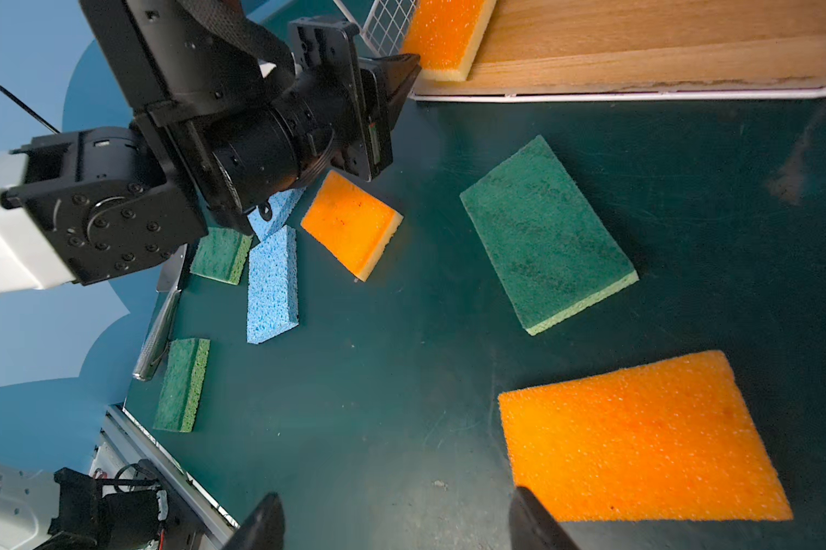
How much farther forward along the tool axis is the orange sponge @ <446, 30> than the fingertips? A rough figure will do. 0.33 m
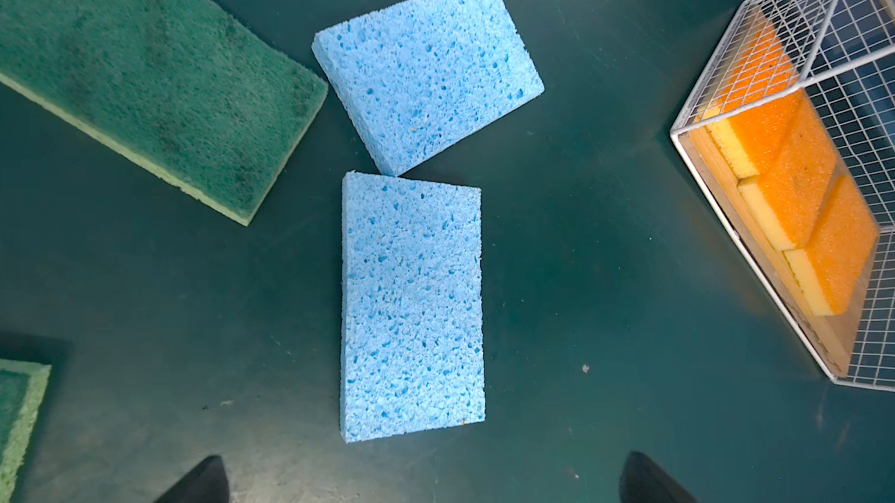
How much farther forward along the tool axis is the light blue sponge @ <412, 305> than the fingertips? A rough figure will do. 0.10 m
